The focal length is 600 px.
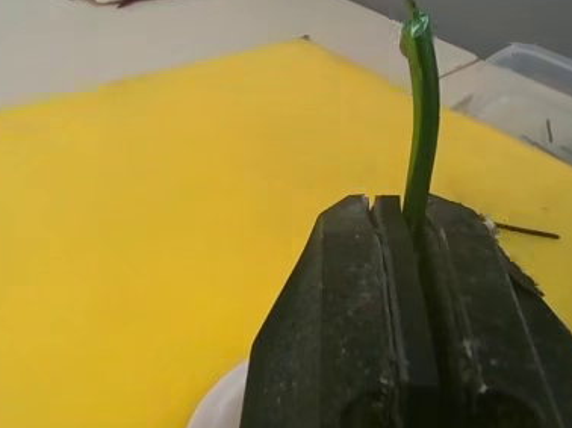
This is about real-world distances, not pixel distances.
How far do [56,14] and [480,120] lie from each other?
38.1cm

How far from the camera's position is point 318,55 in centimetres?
53.3

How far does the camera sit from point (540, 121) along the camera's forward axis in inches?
18.63

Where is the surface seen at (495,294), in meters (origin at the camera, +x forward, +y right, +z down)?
(0.065, 0.023, 0.009)

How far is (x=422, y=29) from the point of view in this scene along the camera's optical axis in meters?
0.07

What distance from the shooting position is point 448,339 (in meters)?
0.06

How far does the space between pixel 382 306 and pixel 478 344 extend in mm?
11

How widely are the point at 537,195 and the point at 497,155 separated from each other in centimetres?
5.1

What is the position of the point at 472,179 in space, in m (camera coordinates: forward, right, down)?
(0.384, 0.124, -0.023)

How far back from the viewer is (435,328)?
0.06 meters

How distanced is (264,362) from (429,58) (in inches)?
1.61

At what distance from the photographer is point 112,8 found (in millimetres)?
562

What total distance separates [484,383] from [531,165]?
401 mm

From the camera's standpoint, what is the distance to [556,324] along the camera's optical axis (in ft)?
0.21

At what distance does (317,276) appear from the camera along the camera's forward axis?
0.227 ft

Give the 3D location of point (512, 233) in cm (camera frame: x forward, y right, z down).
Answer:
(33.9, 13.2, 1.1)

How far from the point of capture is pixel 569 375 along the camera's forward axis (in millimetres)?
60
